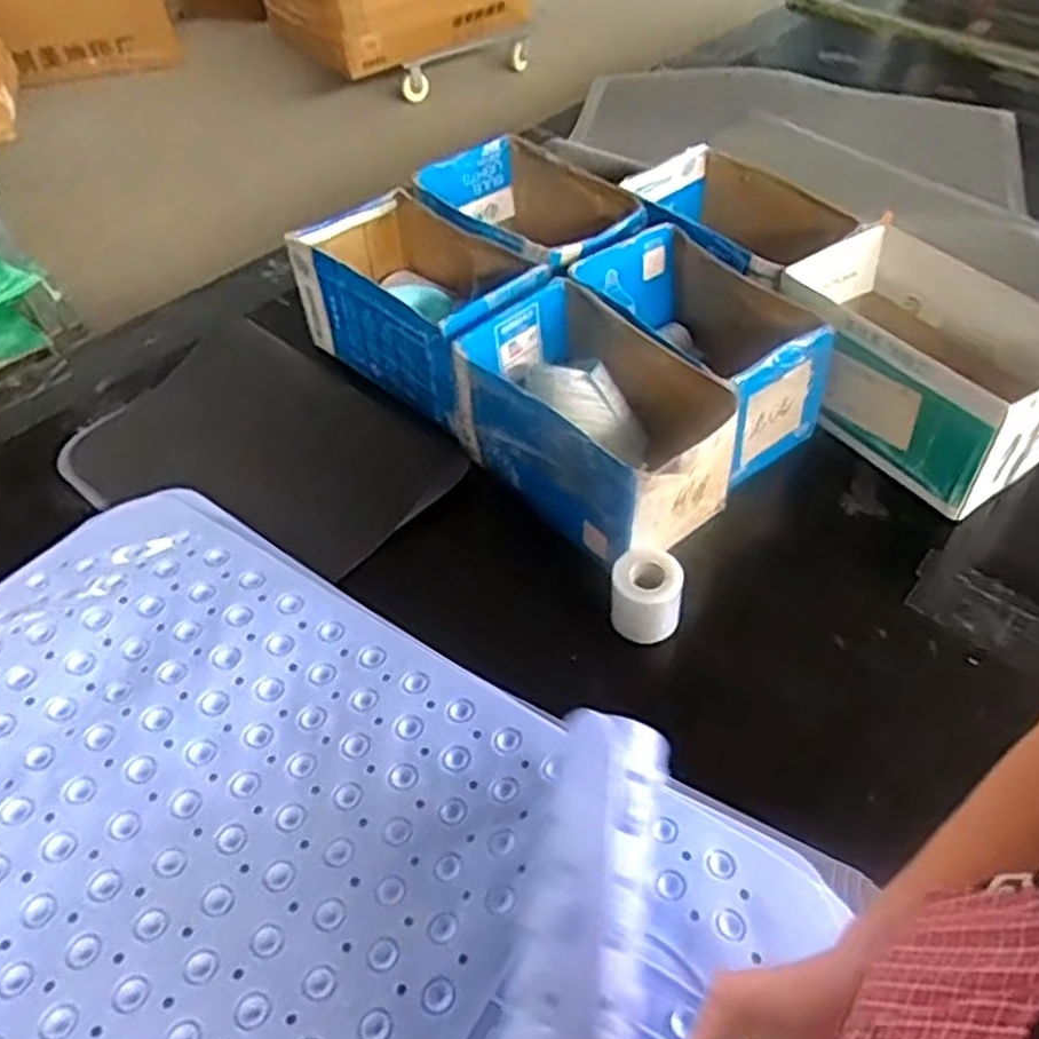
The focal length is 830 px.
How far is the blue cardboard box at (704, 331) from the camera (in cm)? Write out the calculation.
Edge pixels: (641, 230), (807, 440)
Physical span ≈ 30.6 cm
Apparent span = √((807 - 641)² + (440 - 230)²) = 268 px
Distance = focal length · physical span / apparent span = 830 · 30.6 / 268 = 94.8 cm
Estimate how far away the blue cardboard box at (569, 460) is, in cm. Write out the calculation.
Edge pixels: (476, 325), (719, 513)
Physical span ≈ 32.1 cm
Apparent span = √((719 - 476)² + (513 - 325)²) = 307 px
Distance = focal length · physical span / apparent span = 830 · 32.1 / 307 = 86.8 cm
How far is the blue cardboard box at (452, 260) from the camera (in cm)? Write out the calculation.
Edge pixels: (286, 240), (553, 274)
Physical span ≈ 33.0 cm
Apparent span = √((553 - 286)² + (274 - 240)²) = 269 px
Distance = focal length · physical span / apparent span = 830 · 33.0 / 269 = 101.8 cm
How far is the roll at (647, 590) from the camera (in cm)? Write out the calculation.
Edge pixels: (647, 547), (647, 645)
Physical span ≈ 9.3 cm
Apparent span = 645 - 547 = 98 px
Distance = focal length · physical span / apparent span = 830 · 9.3 / 98 = 78.8 cm
